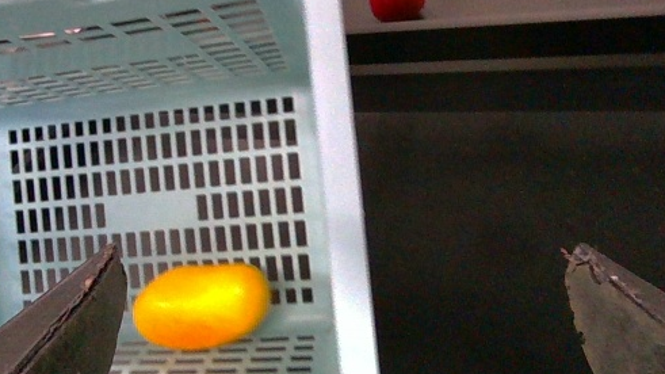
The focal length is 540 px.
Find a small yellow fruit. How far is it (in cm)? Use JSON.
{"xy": [197, 306], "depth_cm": 40.3}
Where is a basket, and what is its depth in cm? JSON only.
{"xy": [155, 109], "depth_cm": 46.1}
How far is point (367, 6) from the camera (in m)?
0.980
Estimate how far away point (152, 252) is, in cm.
46.2
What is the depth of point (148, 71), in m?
0.400
